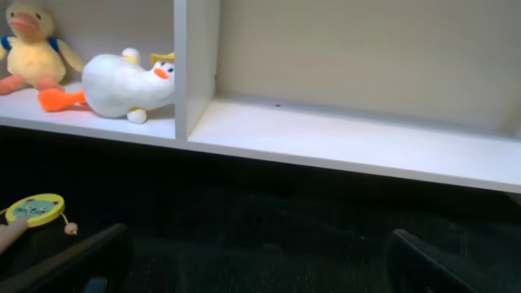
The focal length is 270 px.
Input: Which way, left or right in the camera view, would the soft white plush duck at (125, 89) need to slide to close the horizontal gap with the yellow plush duck at (33, 48)?
[A] right [B] left
Output: [B] left
Input: If a detector's box for the soft white plush duck at (125, 89) landed squarely on the yellow plush duck at (33, 48), is the box displaced to the right or left of where it belongs?
[A] left [B] right
Output: [A] left
